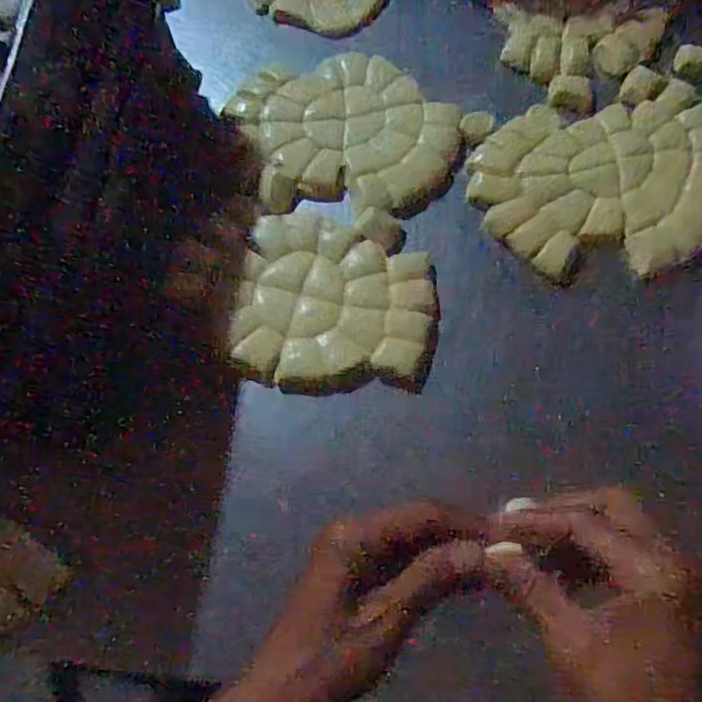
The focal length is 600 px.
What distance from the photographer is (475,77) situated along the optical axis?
0.63 m

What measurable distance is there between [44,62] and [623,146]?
51.8 cm

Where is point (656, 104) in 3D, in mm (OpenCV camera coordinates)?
(313, -252, 610)

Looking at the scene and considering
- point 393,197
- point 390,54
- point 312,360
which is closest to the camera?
point 312,360

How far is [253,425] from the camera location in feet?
1.67

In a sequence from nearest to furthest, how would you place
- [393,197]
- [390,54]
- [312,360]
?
[312,360] → [393,197] → [390,54]

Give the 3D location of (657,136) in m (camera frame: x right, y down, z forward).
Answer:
(0.304, -0.213, 0.592)

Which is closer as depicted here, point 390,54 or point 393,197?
point 393,197

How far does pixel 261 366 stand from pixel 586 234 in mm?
328

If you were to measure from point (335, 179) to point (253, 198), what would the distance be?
0.274 feet

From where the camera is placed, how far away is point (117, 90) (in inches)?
19.57

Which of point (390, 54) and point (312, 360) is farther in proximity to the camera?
point (390, 54)

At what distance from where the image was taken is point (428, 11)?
650mm

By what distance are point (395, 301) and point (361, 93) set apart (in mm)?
235

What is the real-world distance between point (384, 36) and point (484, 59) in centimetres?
10.9

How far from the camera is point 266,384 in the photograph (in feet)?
1.70

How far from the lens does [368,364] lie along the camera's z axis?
52.3 centimetres

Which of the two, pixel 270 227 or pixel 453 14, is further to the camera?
pixel 453 14

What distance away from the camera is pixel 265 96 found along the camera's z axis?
24.11 inches

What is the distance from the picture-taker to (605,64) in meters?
0.63

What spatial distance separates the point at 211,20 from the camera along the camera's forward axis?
0.66 m

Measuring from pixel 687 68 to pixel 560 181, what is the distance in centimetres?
20.5

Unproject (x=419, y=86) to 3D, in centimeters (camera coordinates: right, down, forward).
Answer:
(7.2, -27.7, 62.4)
